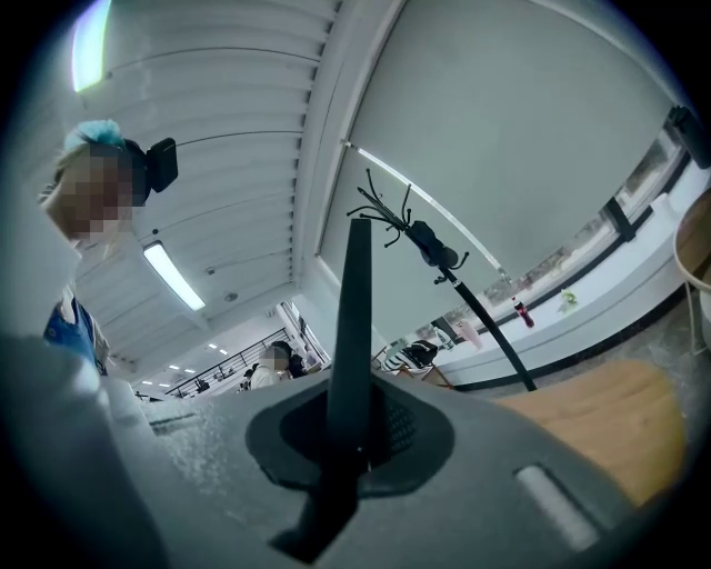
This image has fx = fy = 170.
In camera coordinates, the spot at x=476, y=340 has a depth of 989 millimetres.
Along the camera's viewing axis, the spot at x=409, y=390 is 74 millimetres out.
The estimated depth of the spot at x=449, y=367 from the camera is 1190 millimetres.
